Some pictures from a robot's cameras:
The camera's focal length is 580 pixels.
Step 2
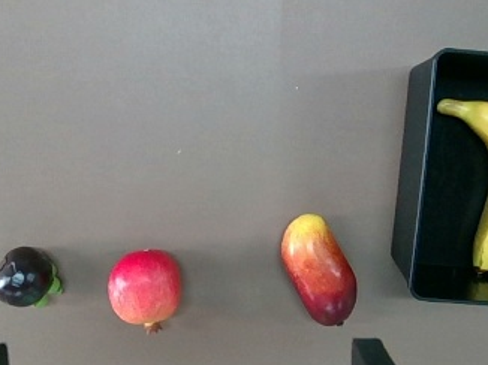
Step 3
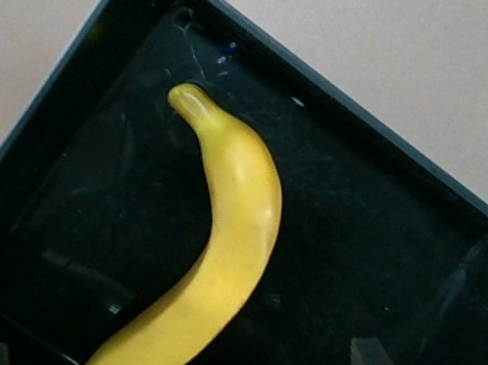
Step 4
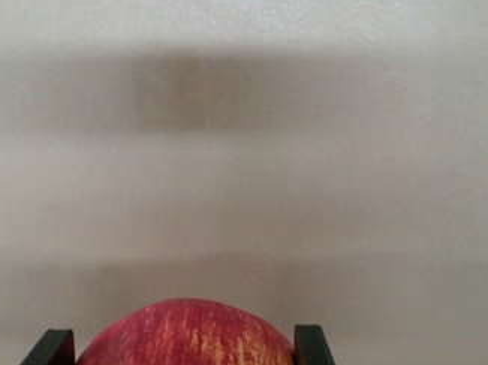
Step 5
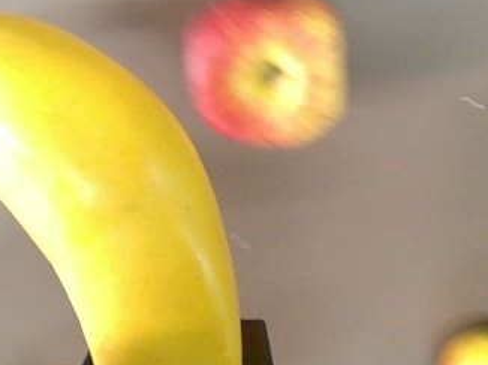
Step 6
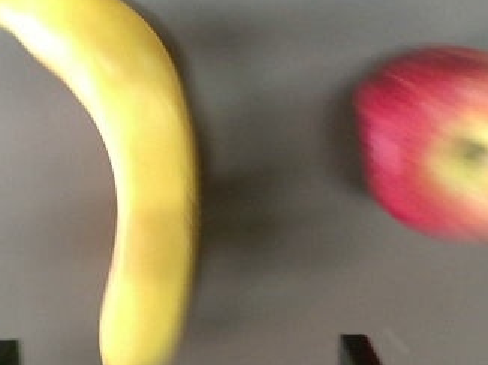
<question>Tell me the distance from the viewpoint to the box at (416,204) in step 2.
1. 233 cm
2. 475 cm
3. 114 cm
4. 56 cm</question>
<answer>4</answer>
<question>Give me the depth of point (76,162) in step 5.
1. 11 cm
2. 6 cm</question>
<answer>1</answer>
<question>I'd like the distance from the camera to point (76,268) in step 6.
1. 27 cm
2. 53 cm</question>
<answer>1</answer>
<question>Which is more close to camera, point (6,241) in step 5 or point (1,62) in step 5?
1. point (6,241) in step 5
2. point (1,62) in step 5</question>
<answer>2</answer>
